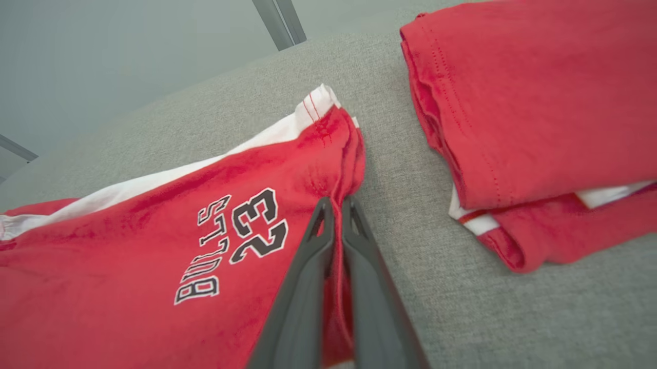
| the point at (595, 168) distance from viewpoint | 98 mm |
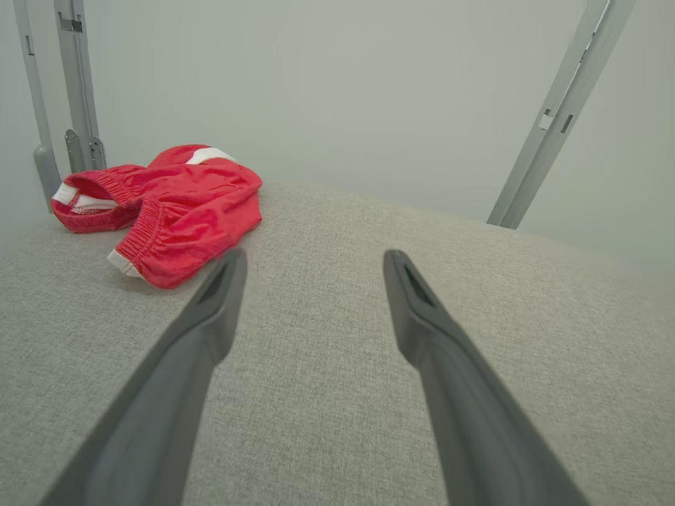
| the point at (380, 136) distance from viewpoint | 731 mm |
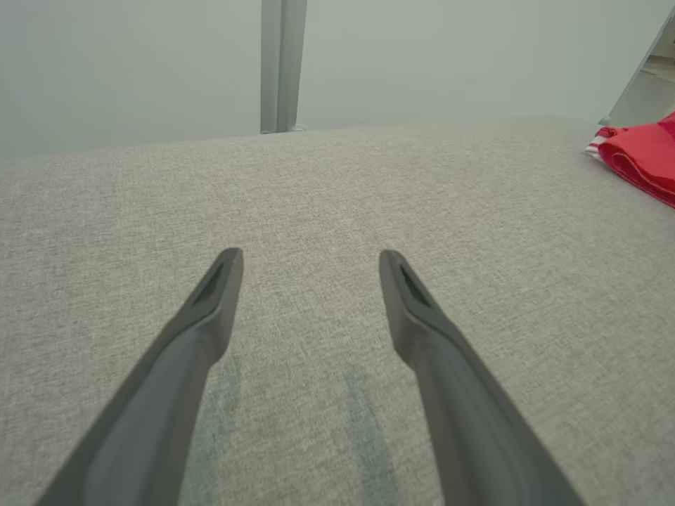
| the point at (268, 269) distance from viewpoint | 168 mm |
